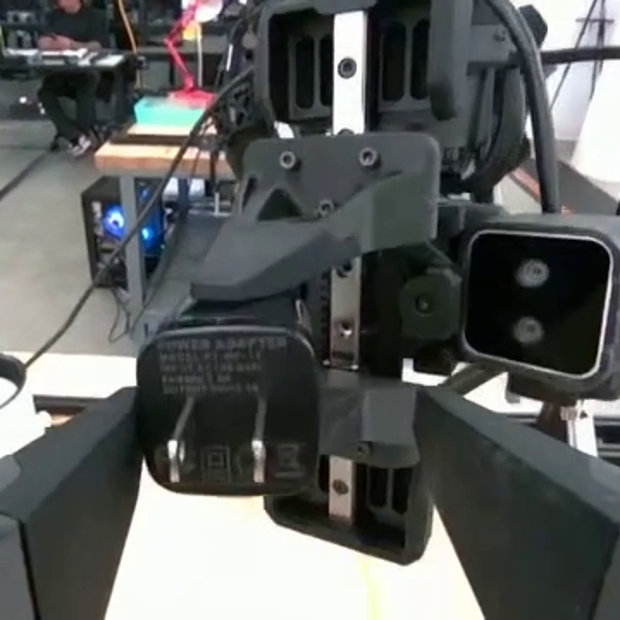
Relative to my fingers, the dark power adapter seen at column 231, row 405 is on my left.
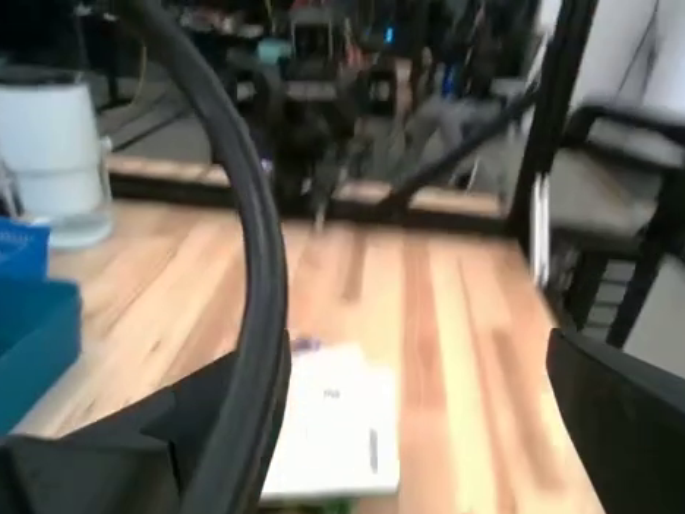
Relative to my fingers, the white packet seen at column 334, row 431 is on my left.
